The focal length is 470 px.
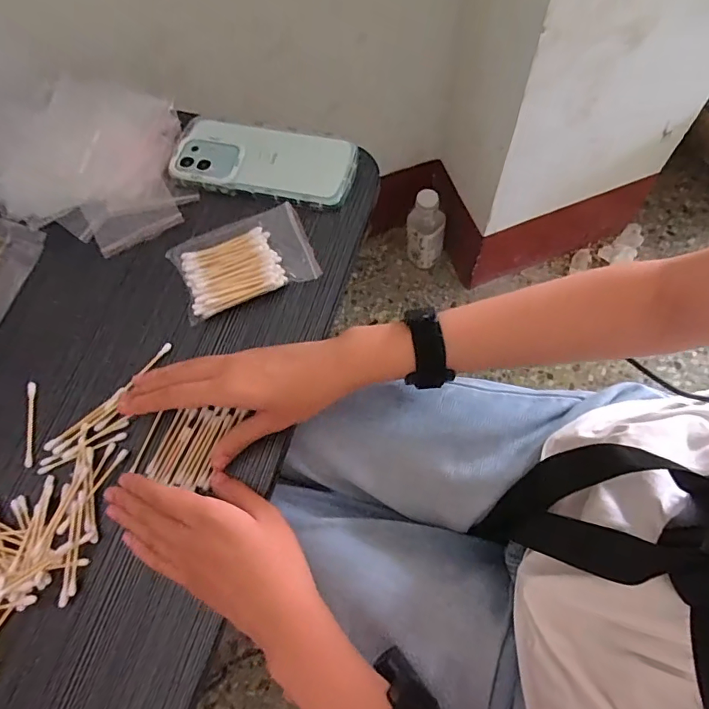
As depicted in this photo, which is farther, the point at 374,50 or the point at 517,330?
the point at 374,50

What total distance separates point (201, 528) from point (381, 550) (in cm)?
15.2

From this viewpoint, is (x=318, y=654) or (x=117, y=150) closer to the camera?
(x=318, y=654)

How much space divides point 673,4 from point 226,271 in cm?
57.3

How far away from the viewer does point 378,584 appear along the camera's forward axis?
1.185ft

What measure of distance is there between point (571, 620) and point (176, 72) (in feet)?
2.300

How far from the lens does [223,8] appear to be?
0.574 m

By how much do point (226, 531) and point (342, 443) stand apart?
122 mm

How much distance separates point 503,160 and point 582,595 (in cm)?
55.8

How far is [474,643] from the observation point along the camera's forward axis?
1.112ft

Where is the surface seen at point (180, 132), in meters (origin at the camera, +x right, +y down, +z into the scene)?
(-0.165, -0.211, 0.477)

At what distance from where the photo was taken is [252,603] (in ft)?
0.913

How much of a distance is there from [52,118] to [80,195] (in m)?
0.102

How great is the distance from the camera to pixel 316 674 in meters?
0.259

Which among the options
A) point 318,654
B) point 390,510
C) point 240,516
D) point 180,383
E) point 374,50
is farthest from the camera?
point 374,50

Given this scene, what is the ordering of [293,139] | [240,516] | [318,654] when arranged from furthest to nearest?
[293,139] → [240,516] → [318,654]

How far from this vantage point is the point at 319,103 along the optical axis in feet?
2.341

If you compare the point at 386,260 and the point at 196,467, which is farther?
the point at 386,260

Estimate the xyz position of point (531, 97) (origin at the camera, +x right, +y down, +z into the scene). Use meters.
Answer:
(0.211, -0.302, 0.565)

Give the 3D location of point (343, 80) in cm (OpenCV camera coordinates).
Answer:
(-1.3, -37.9, 68.4)

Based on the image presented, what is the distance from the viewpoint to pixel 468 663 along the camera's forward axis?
1.088 ft

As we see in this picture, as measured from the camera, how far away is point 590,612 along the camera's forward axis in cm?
29.8

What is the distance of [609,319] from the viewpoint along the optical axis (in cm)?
30.3
